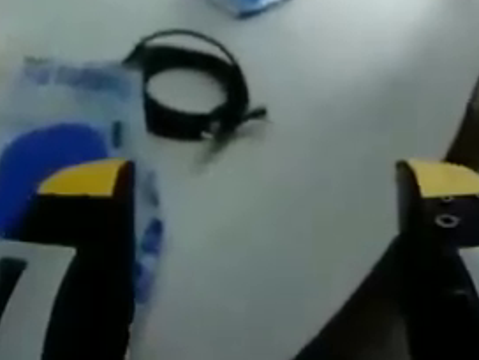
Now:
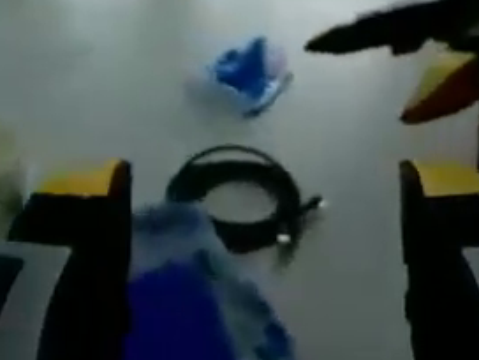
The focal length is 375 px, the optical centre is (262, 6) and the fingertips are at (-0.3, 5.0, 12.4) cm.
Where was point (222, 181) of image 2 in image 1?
[179, 66]
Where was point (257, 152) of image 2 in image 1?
[223, 49]
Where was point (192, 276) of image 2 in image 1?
[101, 142]
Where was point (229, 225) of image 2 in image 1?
[164, 108]
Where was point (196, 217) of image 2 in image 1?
[129, 89]
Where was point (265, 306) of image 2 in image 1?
[156, 197]
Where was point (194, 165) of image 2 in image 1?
[153, 42]
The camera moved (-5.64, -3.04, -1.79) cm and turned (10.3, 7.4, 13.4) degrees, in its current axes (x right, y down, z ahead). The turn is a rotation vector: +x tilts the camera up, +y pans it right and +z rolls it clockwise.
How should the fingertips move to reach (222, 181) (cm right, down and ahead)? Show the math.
In image 1: (179, 66)
Lens distortion: noticeable, but triangulation still works here
With the camera's turn undone = (179, 66) rotated by (-10.3, -7.4, -13.4) degrees = (147, 167)
Shift in x = 147 - 222 = -75 px
Pixels from centre = 147 - 262 = -115 px
Depth = (focal length * move right - pixels from centre * move ahead) / shift = (375 * (-5.64) - (-115) * (-1.79)) / (-75) = (-2115 - 205.85) / (-75) = -2320.85 / (-75) = 30.9 cm
Right of the camera ~ -3.7 cm
Down from the camera ~ 15.7 cm
From the fingertips = (right, down, depth) - fingertips = (-3.7, 15.7, 30.9) - (-0.3, 5.0, 12.4) = (-3.4, 10.7, 18.5) cm
Is that point where the fingertips would close? no
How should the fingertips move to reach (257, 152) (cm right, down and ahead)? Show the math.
In image 1: (223, 49)
Lens distortion: small
With the camera's turn undone = (223, 49) rotated by (-10.3, -7.4, -13.4) degrees = (191, 135)
Shift in x = 191 - 257 = -66 px
Pixels from centre = 191 - 262 = -71 px
Depth = (focal length * move right - pixels from centre * move ahead) / shift = (375 * (-5.64) - (-71) * (-1.79)) / (-66) = (-2115 - 127.09) / (-66) = -2242.09 / (-66) = 34.0 cm
Right of the camera ~ -0.5 cm
Down from the camera ~ 14.0 cm
From the fingertips = (right, down, depth) - fingertips = (-0.5, 14.0, 34.0) - (-0.3, 5.0, 12.4) = (-0.2, 9.0, 21.6) cm
Is that point where the fingertips would close? no
